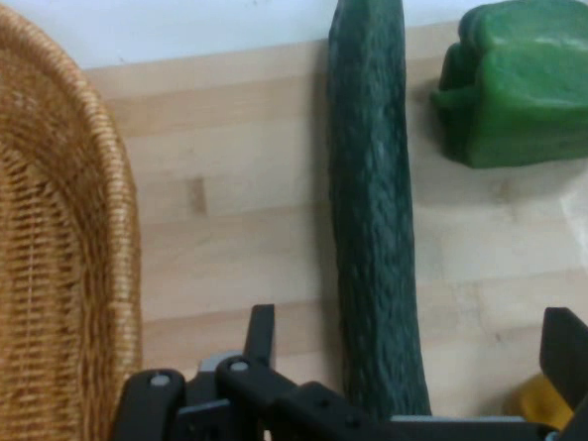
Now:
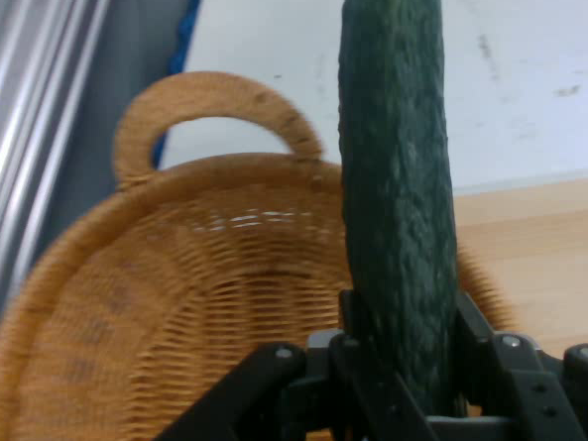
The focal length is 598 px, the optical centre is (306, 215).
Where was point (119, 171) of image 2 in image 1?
out of view
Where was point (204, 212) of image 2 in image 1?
out of view
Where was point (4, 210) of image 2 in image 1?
out of view
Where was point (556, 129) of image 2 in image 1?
out of view
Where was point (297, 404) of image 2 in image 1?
moved
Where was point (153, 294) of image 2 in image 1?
out of view
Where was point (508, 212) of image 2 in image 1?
[200, 81]
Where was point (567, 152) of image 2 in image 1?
[275, 18]
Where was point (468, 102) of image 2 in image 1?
out of view
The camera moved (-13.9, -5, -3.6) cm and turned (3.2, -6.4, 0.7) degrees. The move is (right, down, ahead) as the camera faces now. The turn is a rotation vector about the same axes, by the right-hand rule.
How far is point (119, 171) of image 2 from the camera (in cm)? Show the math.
In image 1: out of view, so can't triangulate
Depth by eye ≈ 30.8 cm
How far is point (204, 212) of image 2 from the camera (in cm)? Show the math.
In image 1: out of view, so can't triangulate
Depth by eye ≈ 33.5 cm
